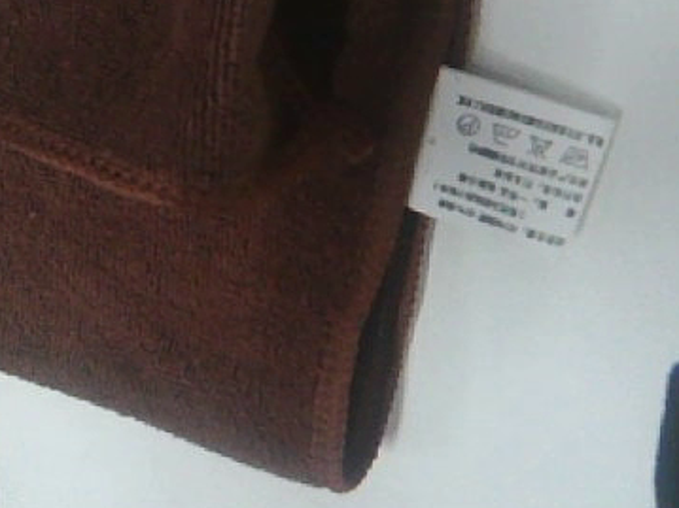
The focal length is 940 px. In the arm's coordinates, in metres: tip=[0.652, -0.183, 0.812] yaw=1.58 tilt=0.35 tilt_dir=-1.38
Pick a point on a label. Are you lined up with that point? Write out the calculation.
Label: at (511, 159)
Where the gripper would land: (410, 257)
Offset right in the picture ≈ 0.015 m
Offset up in the picture ≈ 0.020 m
Picture right, in the arm's axes = (cos(yaw), sin(yaw)) = (cos(1.58), sin(1.58)) = (-0.009, 1.000)
Picture up, in the arm's axes = (-sin(yaw), cos(yaw)) = (-1.000, -0.009)
Move = offset right × picture right + offset up × picture up = 0.015 × (-0.009, 1.000) + 0.020 × (-1.000, -0.009) = (-0.020, 0.015) m
New position = tip + move = (0.652, -0.183) + (-0.020, 0.015) = (0.632, -0.168) m
Distance to move = √((-0.020)² + 0.015²) = 0.025 m
Lined up (within 0.02 m)? 0.025 ≥ 0.02, so no
